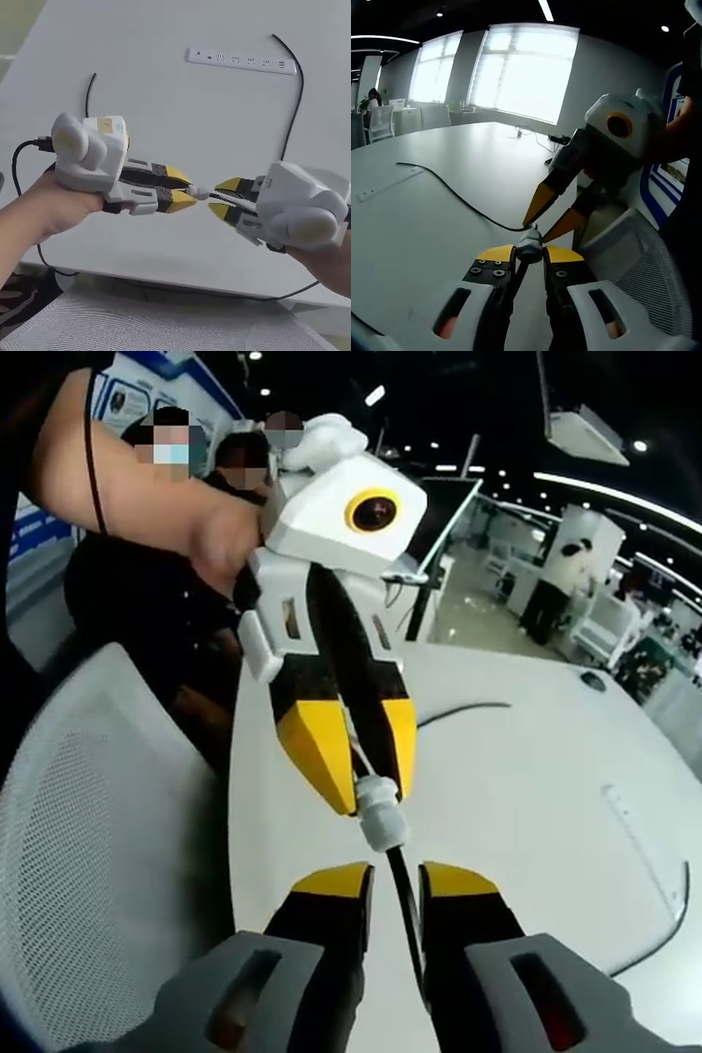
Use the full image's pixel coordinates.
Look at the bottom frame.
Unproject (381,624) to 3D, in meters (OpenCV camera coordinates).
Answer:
(0.015, -0.041, 0.160)

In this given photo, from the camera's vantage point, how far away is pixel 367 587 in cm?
16.7

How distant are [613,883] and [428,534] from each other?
71.3 cm

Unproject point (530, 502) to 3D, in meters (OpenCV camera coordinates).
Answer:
(2.901, -3.464, 3.787)

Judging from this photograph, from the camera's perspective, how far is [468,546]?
14.388 ft

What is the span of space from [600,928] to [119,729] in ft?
1.911

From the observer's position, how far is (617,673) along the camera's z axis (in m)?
1.940

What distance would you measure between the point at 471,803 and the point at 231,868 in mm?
287

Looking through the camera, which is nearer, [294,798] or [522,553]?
[294,798]

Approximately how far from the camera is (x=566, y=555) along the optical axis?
2524 mm

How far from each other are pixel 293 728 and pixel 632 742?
854 millimetres

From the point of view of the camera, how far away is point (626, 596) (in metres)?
1.820

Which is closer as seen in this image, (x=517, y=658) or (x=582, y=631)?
(x=517, y=658)

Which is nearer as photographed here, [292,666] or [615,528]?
[292,666]

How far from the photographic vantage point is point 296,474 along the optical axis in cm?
12.1

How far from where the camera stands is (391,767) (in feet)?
0.434

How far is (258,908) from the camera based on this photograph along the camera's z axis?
22.1cm
